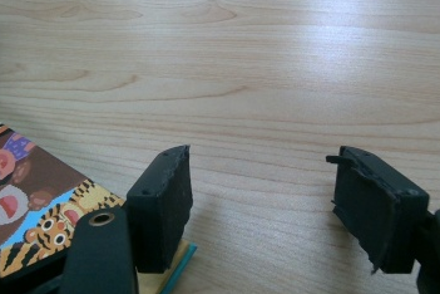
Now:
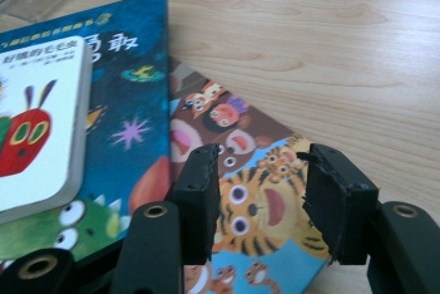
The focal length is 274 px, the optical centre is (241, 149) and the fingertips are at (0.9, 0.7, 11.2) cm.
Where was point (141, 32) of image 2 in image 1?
out of view
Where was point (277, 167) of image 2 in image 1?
[52, 237]
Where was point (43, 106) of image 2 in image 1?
out of view
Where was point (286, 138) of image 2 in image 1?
[73, 189]
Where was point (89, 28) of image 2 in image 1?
out of view
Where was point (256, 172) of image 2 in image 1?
[20, 250]
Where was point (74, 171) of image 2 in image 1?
out of view
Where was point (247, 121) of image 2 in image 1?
[25, 170]
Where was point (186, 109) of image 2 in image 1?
out of view
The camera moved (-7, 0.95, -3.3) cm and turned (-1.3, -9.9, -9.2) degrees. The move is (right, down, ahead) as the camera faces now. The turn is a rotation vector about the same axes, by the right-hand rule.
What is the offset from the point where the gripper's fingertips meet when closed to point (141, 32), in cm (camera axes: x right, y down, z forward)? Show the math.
Same point in image 1: out of view, so can't triangulate
Depth by eye ≈ 20.2 cm
Right of the camera = (x − centre x) × depth ÷ focal length = (141 − 241) × 20.2 ÷ 274 = -7.4 cm
Down from the camera = (y − centre y) × depth ÷ focal length = (32 − 149) × 20.2 ÷ 274 = -8.6 cm
Offset = (right, down, depth) − fingertips = (-7.4, -8.6, 20.2) − (0.9, 0.7, 11.2) = (-8.3, -9.3, 9.0) cm
Would closing now pinch that exact spot? no
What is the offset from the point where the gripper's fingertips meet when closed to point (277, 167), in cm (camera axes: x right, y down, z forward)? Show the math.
Same point in image 1: (52, 237)
Lens distortion: small
With the camera's turn undone = (52, 237) rotated by (1.3, 9.9, 9.2) degrees = (106, 198)
Parallax in x = 106 − 277 = -171 px
Pixels from centre = 106 − 241 = -135 px
Depth = (focal length × move right − pixels from centre × move ahead) ÷ parallax = (274 × (-7) − (-135) × (-3.3)) ÷ (-171) = (-1918 − 445.5) ÷ (-171) = -2363.5 ÷ (-171) = 13.8 cm
Right of the camera = (x − centre x) × depth ÷ focal length = (277 − 241) × 13.8 ÷ 274 = 1.8 cm
Down from the camera = (y − centre y) × depth ÷ focal length = (167 − 149) × 13.8 ÷ 274 = 0.9 cm
Offset = (right, down, depth) − fingertips = (1.8, 0.9, 13.8) − (0.9, 0.7, 11.2) = (0.9, 0.2, 2.6) cm
Would closing now pinch that exact spot? no
